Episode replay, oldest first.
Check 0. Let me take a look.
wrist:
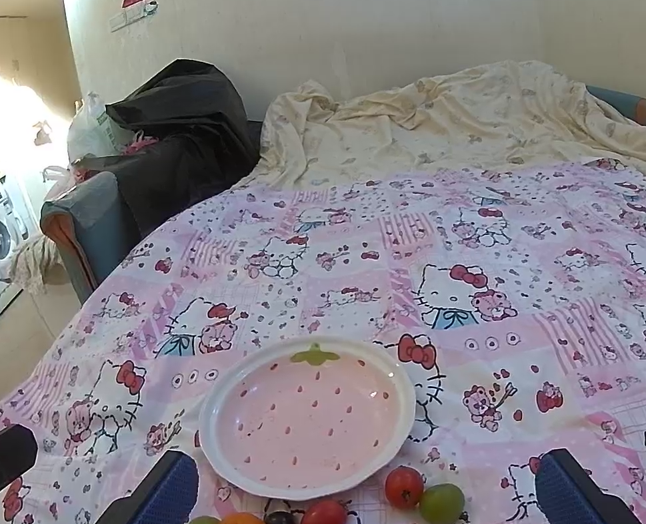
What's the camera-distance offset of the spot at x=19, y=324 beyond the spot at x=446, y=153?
I'd say 76.9 cm.
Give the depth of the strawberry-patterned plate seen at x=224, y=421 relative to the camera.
Estimated at 36.4 cm.
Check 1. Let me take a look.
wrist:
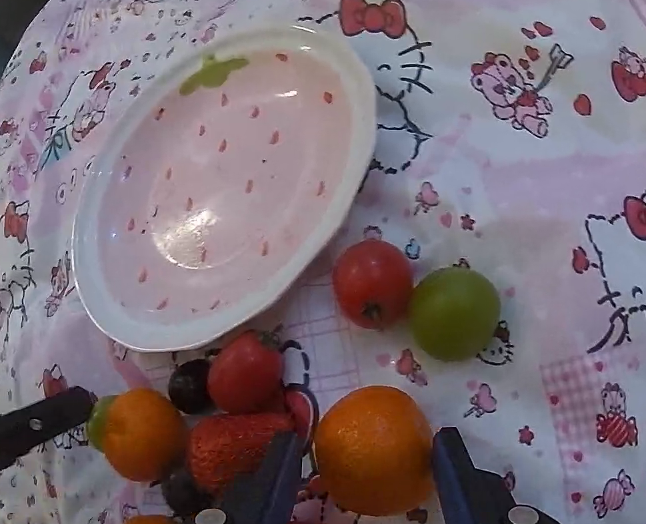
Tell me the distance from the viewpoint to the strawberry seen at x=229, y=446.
Estimated at 14.0 cm.
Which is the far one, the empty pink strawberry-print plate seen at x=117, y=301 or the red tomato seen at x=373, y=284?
The empty pink strawberry-print plate is more distant.
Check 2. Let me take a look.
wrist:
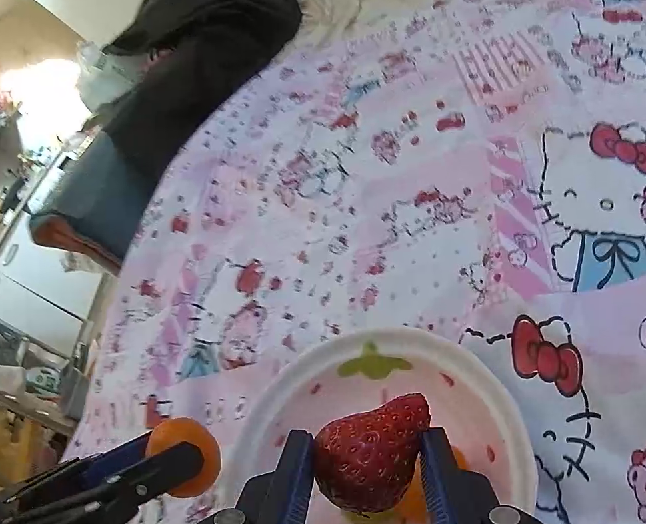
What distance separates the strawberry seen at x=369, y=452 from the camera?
Somewhere near 10.7 cm.
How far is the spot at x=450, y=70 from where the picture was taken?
That's 38.4 cm.
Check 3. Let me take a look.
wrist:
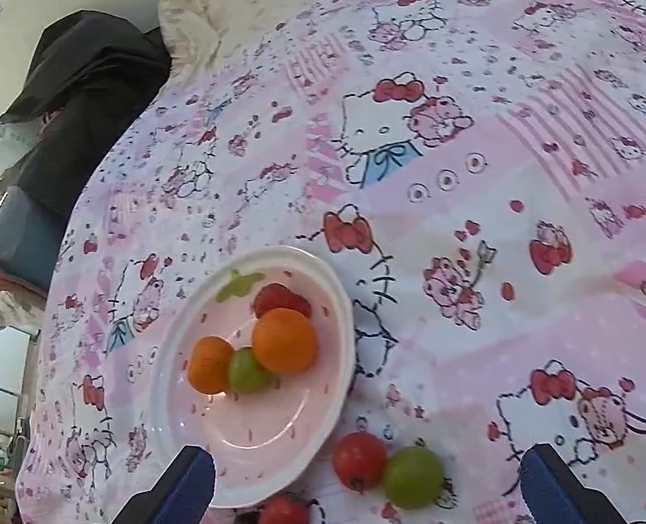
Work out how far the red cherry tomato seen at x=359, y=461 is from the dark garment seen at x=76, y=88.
It comes to 123.4 cm.
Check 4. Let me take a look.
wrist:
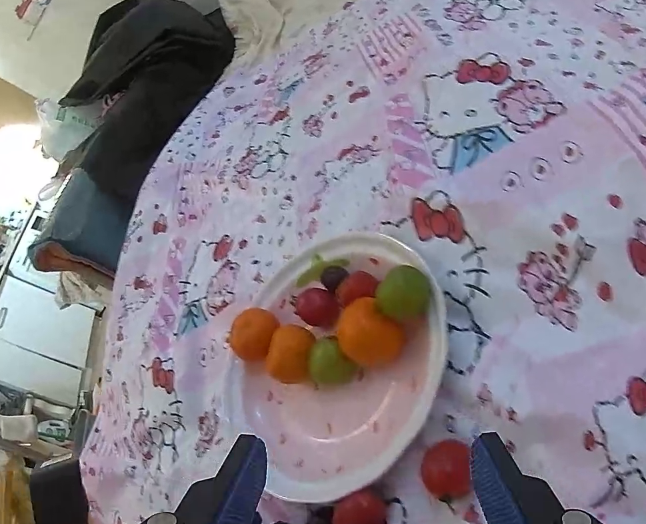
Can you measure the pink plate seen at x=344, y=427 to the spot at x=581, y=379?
Roughly 16.1 cm.
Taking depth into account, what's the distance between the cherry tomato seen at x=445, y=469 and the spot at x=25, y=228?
315.3 cm or so.
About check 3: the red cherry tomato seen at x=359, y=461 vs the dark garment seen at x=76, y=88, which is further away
I think the dark garment.
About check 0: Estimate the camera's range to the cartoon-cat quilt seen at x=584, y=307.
That's 38.9 cm.
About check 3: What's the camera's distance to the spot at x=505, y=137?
The depth is 25.1 cm.
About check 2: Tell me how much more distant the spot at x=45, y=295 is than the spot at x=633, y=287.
197.6 cm farther.
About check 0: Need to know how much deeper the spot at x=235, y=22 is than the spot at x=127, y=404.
My estimate is 108.2 cm.
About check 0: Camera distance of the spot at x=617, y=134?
90.9 cm, roughly.
